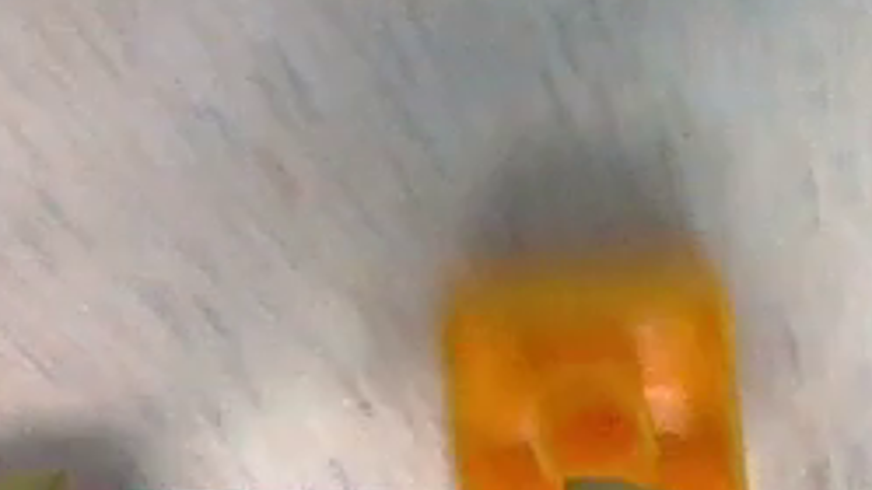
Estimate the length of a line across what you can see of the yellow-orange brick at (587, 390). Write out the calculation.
Physical size: about 3.3 cm
Edge pixels: (447, 401), (734, 379)
Size in the image = sqrt((734 - 447)^2 + (401 - 379)^2) = 288 px
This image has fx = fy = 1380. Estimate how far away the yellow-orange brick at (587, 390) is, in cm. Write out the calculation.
Depth = focal length * physical size / size in the image = 1380 * 3.3 / 288 = 15.8 cm
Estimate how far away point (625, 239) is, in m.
0.165
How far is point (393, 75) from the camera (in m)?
0.167
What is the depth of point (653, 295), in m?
0.161
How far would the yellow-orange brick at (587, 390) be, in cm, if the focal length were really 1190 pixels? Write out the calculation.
Depth = focal length * physical size / size in the image = 1190 * 3.3 / 288 = 13.6 cm
